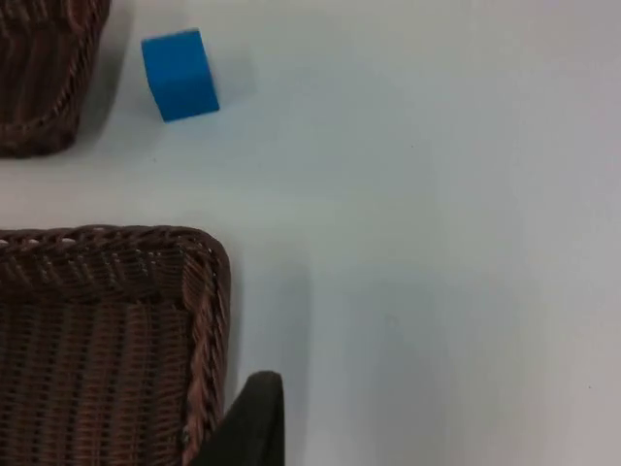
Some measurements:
What is the direct line distance between pixel (619, 295) and pixel (130, 400)? Give it in m. Just the number.

0.345

What is the direct line distance between pixel (380, 193) and pixel (533, 367)? Give it in m. Just the number.

0.170

What is the direct line distance between pixel (149, 271) and pixel (398, 284)? Give it in m. Just the number.

0.177

farther from camera: pixel (398, 284) or pixel (171, 150)?

pixel (171, 150)

Tell me the distance from the camera to pixel (533, 367). Give it in m. Just the number.

0.401

is the camera less than 0.98 m away from pixel (130, 400)
Return a boolean.

True

Guess how far pixel (380, 193) is from the lens. Give it in m. Just the number.

0.469

Checking: how far is pixel (619, 295) from my camera right now? Give it in m. Just the number.

0.421

